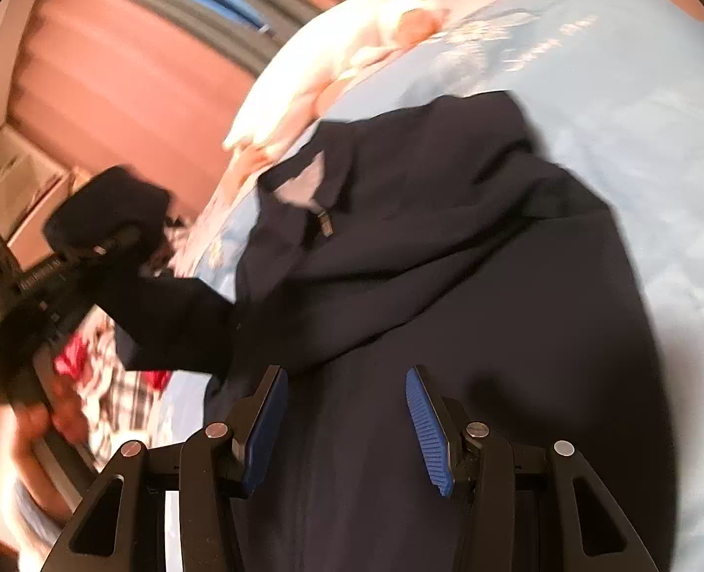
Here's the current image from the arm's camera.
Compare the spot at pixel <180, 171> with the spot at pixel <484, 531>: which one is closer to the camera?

the spot at pixel <484, 531>

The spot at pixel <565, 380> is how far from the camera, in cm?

11.8 cm

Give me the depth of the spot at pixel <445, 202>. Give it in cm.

20.6 cm

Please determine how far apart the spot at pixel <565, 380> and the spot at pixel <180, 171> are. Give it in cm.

158.6 cm

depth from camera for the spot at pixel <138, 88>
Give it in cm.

86.7 cm

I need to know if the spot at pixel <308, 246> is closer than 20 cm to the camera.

no

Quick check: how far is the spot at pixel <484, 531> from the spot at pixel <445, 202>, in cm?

20.2 cm

